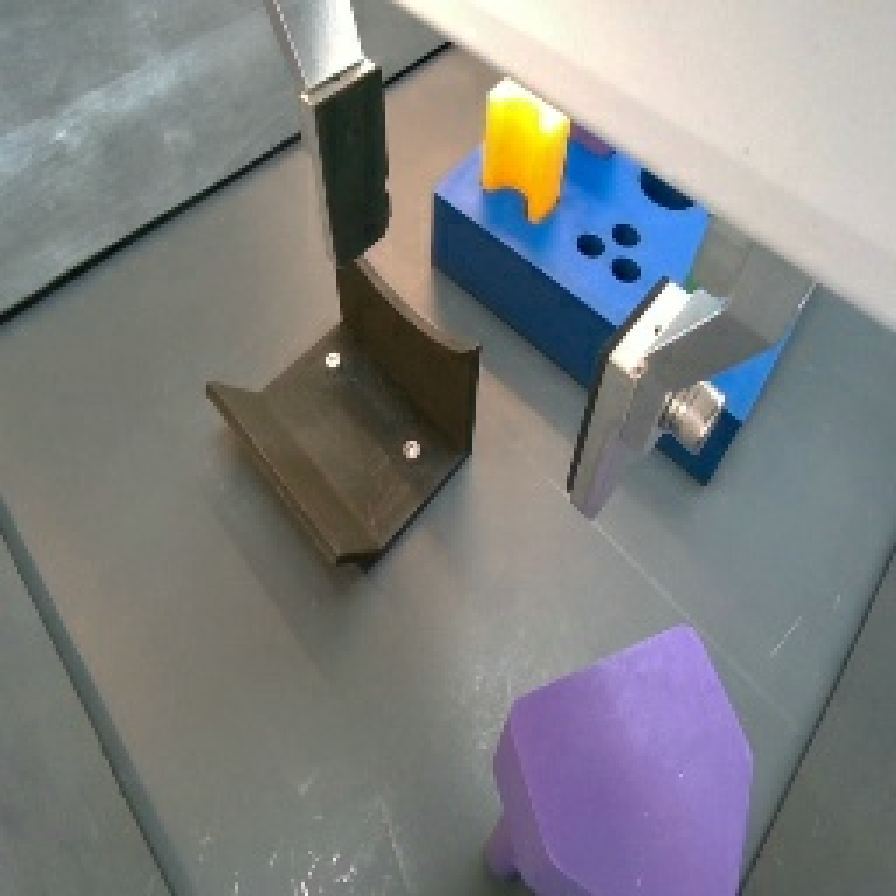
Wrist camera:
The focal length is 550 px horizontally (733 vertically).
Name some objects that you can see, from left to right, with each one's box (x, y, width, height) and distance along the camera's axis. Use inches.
1. black plastic bracket: [206, 262, 274, 302]; 13.5 in
2. blue block with holes: [434, 144, 346, 339]; 13.4 in
3. yellow plastic piece: [483, 80, 87, 144]; 14.1 in
4. purple block: [486, 626, 266, 270]; 4.9 in

